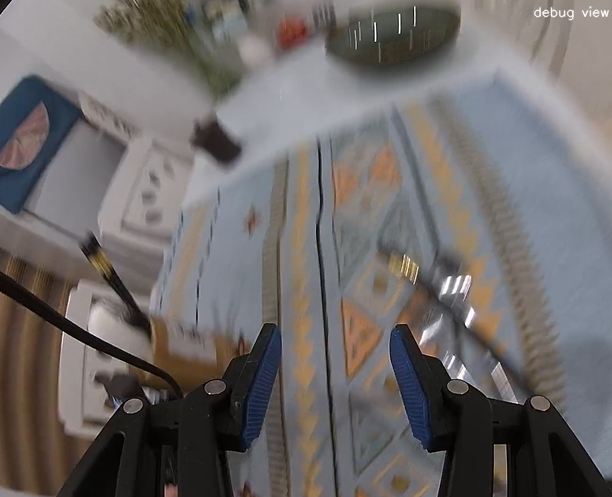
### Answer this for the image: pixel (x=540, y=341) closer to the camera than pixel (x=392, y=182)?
Yes

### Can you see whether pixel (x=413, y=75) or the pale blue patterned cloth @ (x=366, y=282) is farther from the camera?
Pixel (x=413, y=75)

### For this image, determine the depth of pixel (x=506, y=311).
19.8 cm

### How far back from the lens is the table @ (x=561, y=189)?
19.6 cm

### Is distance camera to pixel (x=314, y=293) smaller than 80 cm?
Yes

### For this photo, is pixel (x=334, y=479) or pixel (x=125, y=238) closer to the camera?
Pixel (x=334, y=479)

